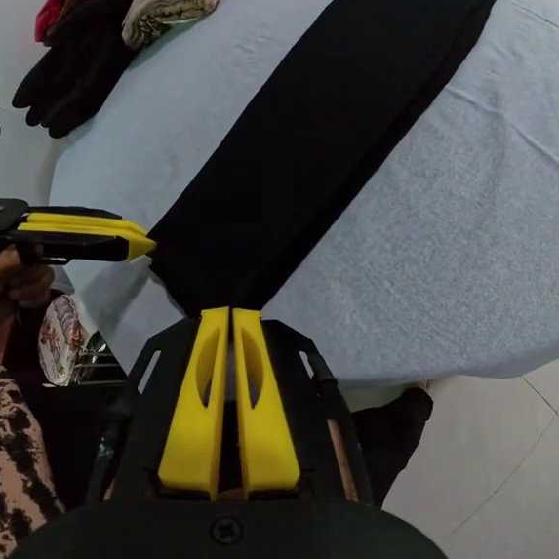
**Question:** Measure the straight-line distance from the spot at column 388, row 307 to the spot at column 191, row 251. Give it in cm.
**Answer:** 22.9 centimetres

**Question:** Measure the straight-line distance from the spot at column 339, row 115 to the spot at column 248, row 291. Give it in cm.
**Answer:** 21.5 centimetres

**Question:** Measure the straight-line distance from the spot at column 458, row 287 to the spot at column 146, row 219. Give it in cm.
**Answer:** 40.3 centimetres

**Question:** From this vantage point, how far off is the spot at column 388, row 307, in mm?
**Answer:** 230 millimetres

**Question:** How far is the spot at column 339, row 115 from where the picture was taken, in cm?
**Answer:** 27.1 centimetres

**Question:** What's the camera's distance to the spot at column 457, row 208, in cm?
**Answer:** 21.9 centimetres

